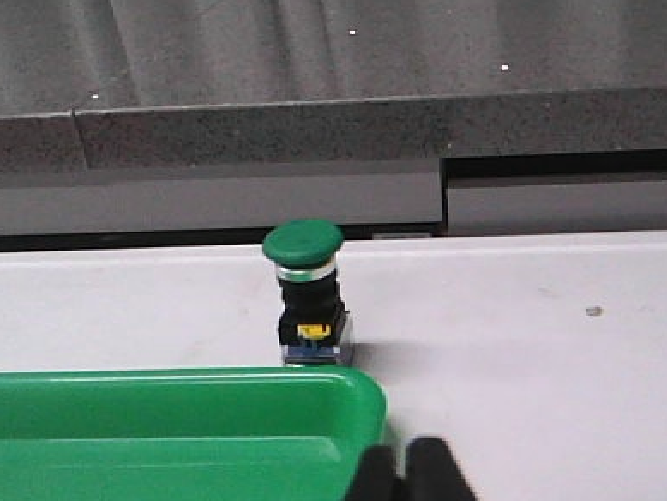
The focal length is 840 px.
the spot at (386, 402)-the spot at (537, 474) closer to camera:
spot at (537, 474)
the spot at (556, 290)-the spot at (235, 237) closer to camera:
spot at (556, 290)
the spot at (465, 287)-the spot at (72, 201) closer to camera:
spot at (465, 287)
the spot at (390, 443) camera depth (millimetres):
382
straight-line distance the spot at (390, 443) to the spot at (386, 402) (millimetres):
31
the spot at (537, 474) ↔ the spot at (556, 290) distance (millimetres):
152
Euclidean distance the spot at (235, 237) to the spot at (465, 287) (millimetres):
174
